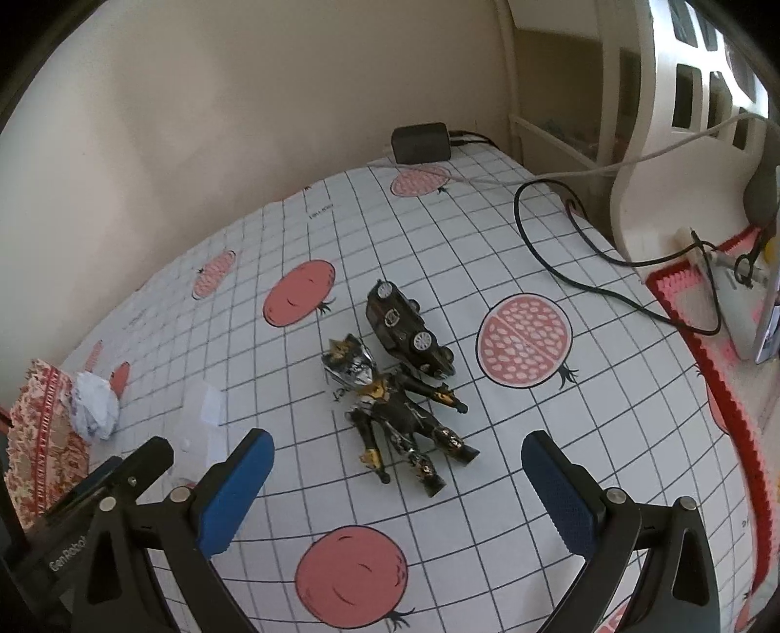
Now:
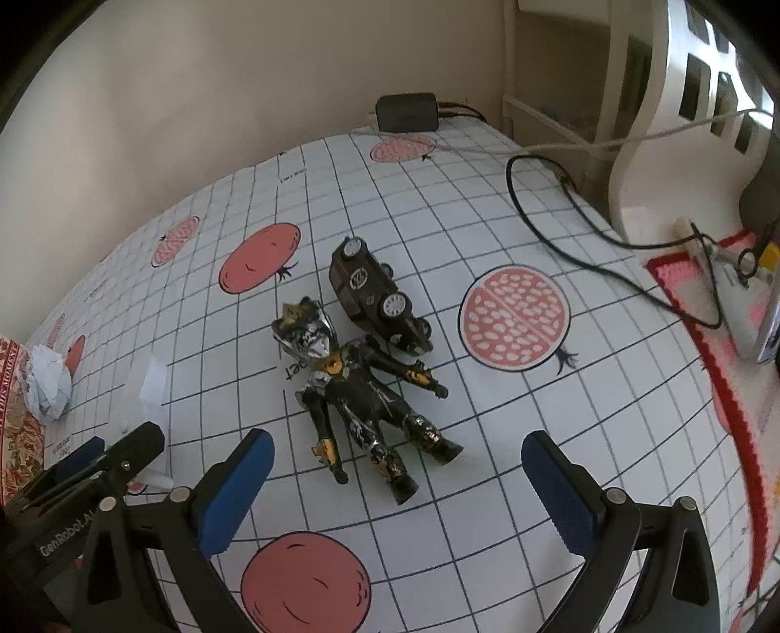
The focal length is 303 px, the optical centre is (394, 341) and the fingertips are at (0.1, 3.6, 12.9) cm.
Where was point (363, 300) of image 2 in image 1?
[397, 336]
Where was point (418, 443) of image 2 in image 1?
[445, 449]
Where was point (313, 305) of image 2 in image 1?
[356, 341]
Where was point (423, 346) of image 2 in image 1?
[447, 372]
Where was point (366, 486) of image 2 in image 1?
[404, 485]
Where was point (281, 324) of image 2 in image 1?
[330, 358]
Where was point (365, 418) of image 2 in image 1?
[402, 431]
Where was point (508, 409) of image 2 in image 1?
[518, 419]
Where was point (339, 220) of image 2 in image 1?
[368, 257]
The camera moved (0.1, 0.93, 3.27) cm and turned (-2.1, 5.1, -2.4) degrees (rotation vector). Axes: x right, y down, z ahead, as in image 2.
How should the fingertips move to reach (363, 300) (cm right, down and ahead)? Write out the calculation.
Match in image 1: (397, 336)
Lens distortion: small
Without the rotation = (397, 336) rotated by (2.1, -5.1, 2.4) degrees = (370, 324)
Disparity in y = 324 - 300 = 24 px
Pixels from centre = 324 - 341 = -17 px
Depth = (focal length * move down - pixels from centre * move ahead) / disparity = (303 * 0.93 - (-17) * 3.27) / 24 = (281.79 - (-55.59)) / 24 = 337.38 / 24 = 14.1 cm
Right of the camera = (x - centre x) * depth / focal length = (363 - 394) * 14.1 / 303 = -1.4 cm
Down from the camera = (y - centre y) * depth / focal length = (300 - 341) * 14.1 / 303 = -1.9 cm
Offset = (right, down, depth) - fingertips = (-1.4, -1.9, 14.1) - (0.1, 3.6, 12.9) = (-1.5, -5.5, 1.2) cm
If I closed now, would that point be between the fingertips? no
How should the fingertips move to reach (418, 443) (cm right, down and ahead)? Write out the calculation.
Match in image 1: (445, 449)
Lens distortion: small
Without the rotation = (445, 449) rotated by (2.1, -5.1, 2.4) degrees = (413, 437)
Disparity in y = 437 - 443 = -6 px, too small to triangulate
Depth by eye ≈ 11.6 cm
Right of the camera ≈ 1.0 cm
Down from the camera ≈ 4.1 cm
Offset = (right, down, depth) - fingertips = (1.0, 4.1, 11.6) - (0.1, 3.6, 12.9) = (0.9, 0.5, -1.3) cm
If I closed now, would that point be between the fingertips? yes
